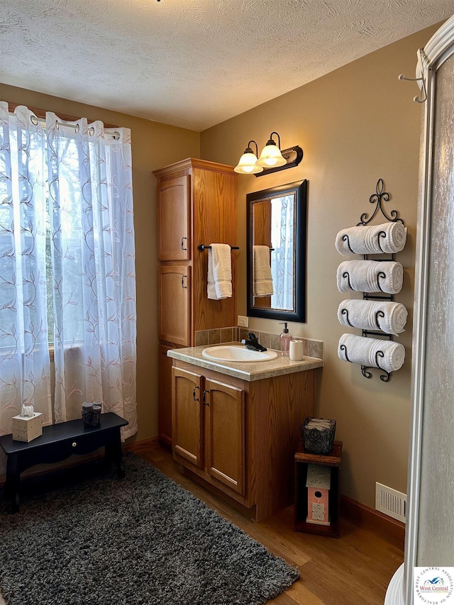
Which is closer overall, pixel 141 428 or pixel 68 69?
pixel 68 69

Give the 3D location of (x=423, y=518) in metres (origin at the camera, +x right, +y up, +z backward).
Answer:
(0.52, -0.57, -1.12)

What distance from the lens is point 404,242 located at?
82.7 inches

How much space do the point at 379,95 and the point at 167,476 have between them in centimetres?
274

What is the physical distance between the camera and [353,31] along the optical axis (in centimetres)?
210

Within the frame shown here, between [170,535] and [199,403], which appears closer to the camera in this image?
[170,535]

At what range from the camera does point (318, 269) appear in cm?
265

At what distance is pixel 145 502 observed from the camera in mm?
2570

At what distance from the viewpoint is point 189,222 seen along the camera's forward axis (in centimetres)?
305

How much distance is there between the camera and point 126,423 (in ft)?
9.61

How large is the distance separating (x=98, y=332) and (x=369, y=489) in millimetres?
2051

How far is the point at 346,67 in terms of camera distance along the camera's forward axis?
2438mm

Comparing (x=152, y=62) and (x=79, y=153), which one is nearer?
(x=152, y=62)

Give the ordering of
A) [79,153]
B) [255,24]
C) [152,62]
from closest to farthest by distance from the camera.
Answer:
[255,24] < [152,62] < [79,153]

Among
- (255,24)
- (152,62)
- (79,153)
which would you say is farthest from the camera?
(79,153)

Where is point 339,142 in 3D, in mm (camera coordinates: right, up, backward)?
(668, 953, -2496)

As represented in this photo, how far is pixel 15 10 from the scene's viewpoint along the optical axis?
1.93 m

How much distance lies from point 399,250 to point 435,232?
1.08 m

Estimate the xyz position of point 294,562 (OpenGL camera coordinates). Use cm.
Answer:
(33, -127, -206)

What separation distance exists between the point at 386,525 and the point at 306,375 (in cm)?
91

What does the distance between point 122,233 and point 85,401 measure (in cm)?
126

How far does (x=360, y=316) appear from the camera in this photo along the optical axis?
2219 millimetres

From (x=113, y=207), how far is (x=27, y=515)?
2.08 metres
